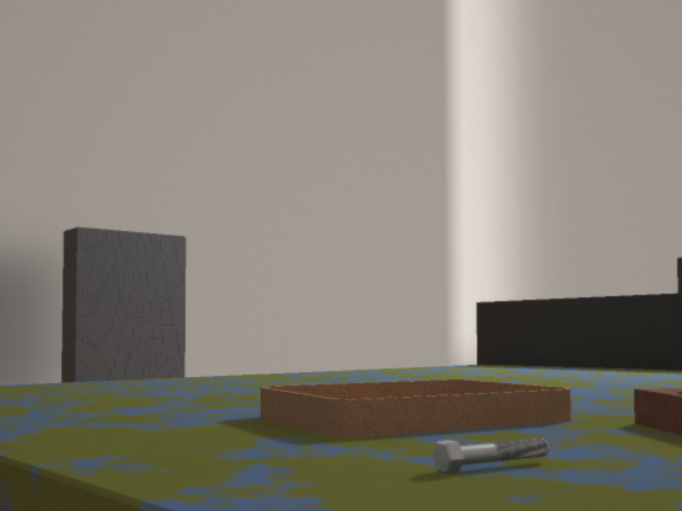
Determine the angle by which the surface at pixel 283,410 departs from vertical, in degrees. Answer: roughly 0°
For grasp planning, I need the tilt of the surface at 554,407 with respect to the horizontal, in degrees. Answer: roughly 90°
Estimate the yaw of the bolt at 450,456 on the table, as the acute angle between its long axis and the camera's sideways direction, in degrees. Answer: roughly 27°
